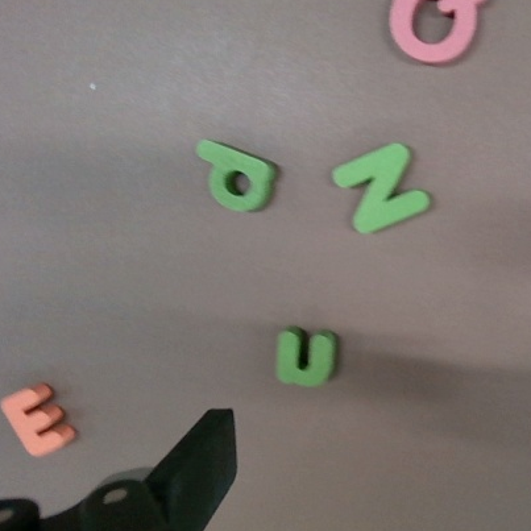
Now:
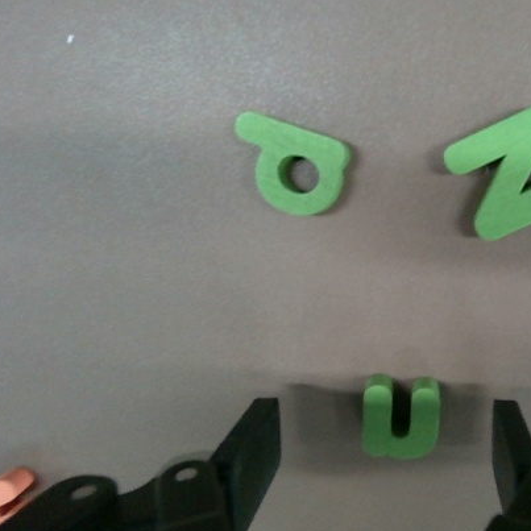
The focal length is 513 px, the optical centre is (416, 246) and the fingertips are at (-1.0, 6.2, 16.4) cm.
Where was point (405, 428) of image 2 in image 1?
[307, 363]
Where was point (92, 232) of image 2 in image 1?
[101, 217]
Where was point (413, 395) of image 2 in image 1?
[313, 340]
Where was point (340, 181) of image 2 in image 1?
[266, 189]
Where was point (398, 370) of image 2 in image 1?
[305, 322]
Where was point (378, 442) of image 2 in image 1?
[288, 373]
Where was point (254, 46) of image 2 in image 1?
[213, 96]
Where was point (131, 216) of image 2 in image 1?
[127, 207]
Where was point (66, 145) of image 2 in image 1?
[86, 157]
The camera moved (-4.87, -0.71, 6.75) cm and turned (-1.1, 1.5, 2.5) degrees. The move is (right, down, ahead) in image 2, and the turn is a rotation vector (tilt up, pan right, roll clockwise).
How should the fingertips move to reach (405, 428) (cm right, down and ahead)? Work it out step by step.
Match in image 1: (307, 363)
Lens distortion: small
Without the rotation = (307, 363) rotated by (1.1, -1.5, -2.5) degrees = (298, 358)
Shift in x = 298 − 405 = -107 px
Pixels from centre = 298 − 416 = -118 px
Depth = (focal length × move right − pixels from centre × move ahead) ÷ shift = (513 × (-4.87) − (-118) × 6.75) ÷ (-107) = (-2498.31 − (-796.5)) ÷ (-107) = -1701.81 ÷ (-107) = 15.9 cm
Right of the camera = (x − centre x) × depth ÷ focal length = (405 − 416) × 15.9 ÷ 513 = -0.3 cm
Down from the camera = (y − centre y) × depth ÷ focal length = (428 − 246) × 15.9 ÷ 513 = 5.6 cm
From the fingertips = (right, down, depth) − fingertips = (-0.3, 5.6, 15.9) − (-1.0, 6.2, 16.4) = (0.7, -0.6, -0.5) cm
Between the fingers? yes
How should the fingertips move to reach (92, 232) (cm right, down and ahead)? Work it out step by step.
Match in image 1: (101, 217)
Lens distortion: small, but the shift is too small to rely on once the turn is undone
Estimated depth ≈ 15.8 cm
Right of the camera = (x − centre x) × depth ÷ focal length = (92 − 416) × 15.8 ÷ 513 = -10.0 cm
Down from the camera = (y − centre y) × depth ÷ focal length = (232 − 246) × 15.8 ÷ 513 = -0.4 cm
From the fingertips = (right, down, depth) − fingertips = (-10.0, -0.4, 15.8) − (-1.0, 6.2, 16.4) = (-9.0, -6.6, -0.6) cm
Between the fingers? no
